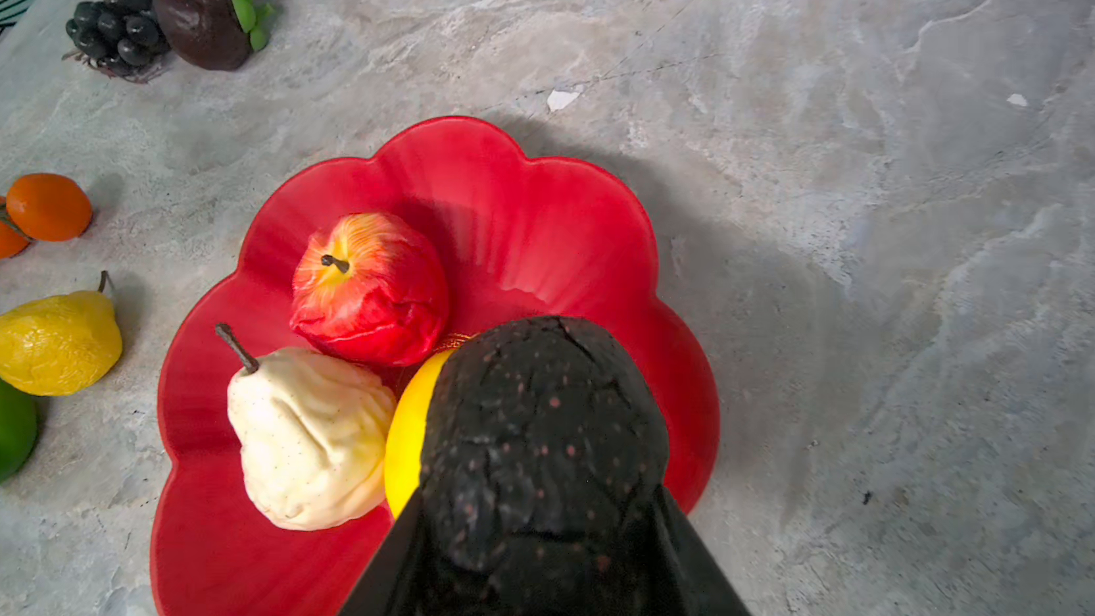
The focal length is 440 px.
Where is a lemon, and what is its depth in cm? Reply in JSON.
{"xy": [50, 345], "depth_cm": 24.5}
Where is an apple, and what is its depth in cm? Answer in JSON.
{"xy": [370, 282], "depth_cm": 19.0}
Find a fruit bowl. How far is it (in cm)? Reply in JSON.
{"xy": [541, 233], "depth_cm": 23.3}
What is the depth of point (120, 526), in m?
0.25
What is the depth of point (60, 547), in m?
0.25
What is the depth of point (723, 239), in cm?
24.1
